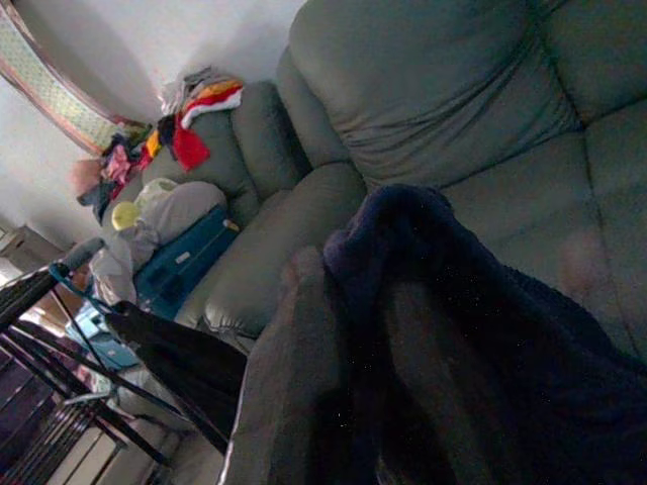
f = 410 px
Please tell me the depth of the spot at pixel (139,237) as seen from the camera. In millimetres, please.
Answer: 901
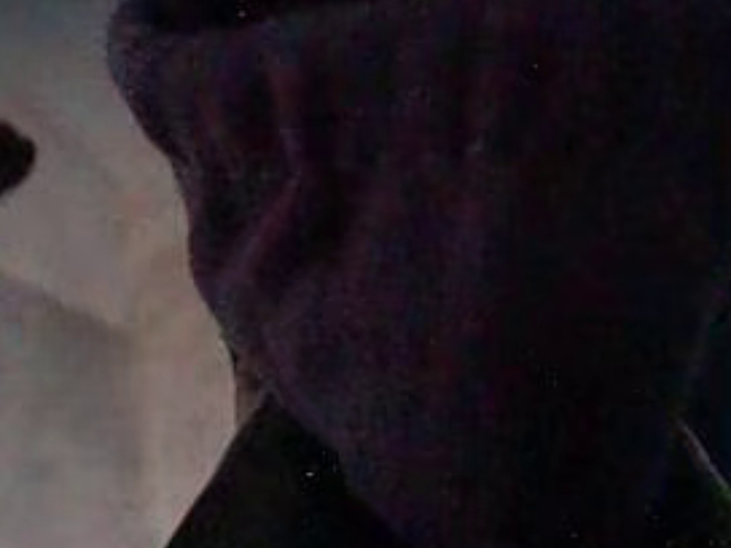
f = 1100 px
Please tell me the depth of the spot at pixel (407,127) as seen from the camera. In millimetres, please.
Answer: 59
